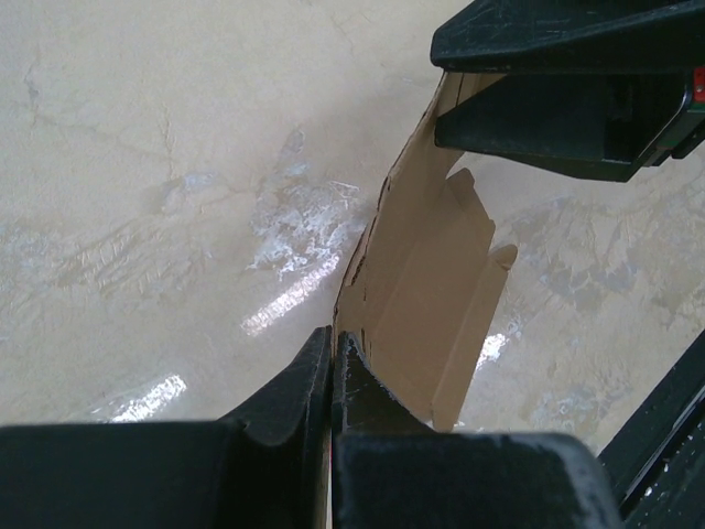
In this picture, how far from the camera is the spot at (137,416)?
26.9 centimetres
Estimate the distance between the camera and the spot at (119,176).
30.2 centimetres
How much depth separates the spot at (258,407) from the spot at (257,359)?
20.8 centimetres
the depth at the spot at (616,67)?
12.5 centimetres
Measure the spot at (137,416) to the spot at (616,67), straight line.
30.1 centimetres
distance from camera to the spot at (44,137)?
29.9 centimetres
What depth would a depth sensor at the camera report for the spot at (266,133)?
33.0 centimetres
